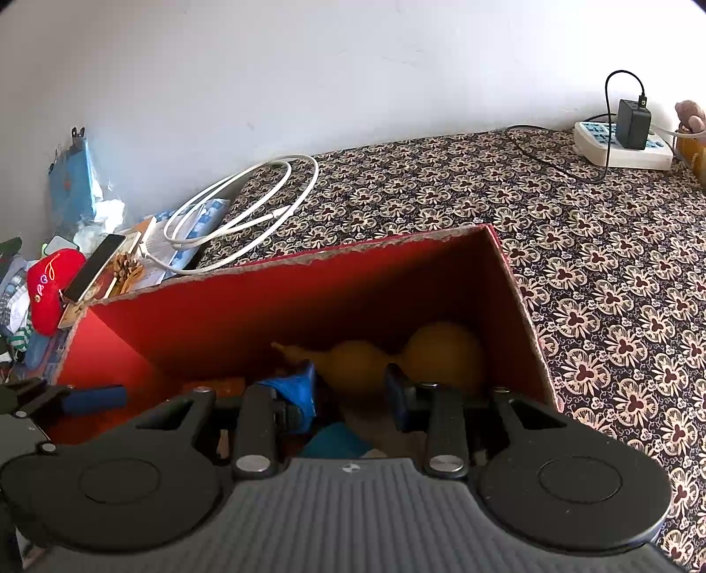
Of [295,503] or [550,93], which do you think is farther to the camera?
[550,93]

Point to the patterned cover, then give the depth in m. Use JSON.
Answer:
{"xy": [596, 273], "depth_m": 0.244}

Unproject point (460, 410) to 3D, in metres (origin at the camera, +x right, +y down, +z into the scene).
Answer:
(0.027, 0.030, 0.075)

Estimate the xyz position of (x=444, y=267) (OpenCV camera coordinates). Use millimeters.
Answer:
(47, -11, 164)

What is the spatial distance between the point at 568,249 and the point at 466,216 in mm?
117

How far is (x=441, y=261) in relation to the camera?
0.161 m

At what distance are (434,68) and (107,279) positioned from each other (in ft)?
2.039

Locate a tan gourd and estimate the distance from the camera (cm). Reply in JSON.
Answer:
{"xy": [441, 353], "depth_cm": 17.3}

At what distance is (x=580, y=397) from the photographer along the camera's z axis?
0.608ft

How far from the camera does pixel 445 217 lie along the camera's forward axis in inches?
13.58

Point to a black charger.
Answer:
(627, 137)

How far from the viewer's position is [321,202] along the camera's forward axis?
0.419m

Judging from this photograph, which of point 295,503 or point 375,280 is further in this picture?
point 375,280

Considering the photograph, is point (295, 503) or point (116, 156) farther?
point (116, 156)

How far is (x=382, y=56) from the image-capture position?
41.1cm

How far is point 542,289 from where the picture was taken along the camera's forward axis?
9.94 inches

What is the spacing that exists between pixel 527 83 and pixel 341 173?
34.8 cm

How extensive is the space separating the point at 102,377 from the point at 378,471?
0.235 m

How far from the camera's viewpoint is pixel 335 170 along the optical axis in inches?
18.50

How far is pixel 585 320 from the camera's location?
0.724 feet
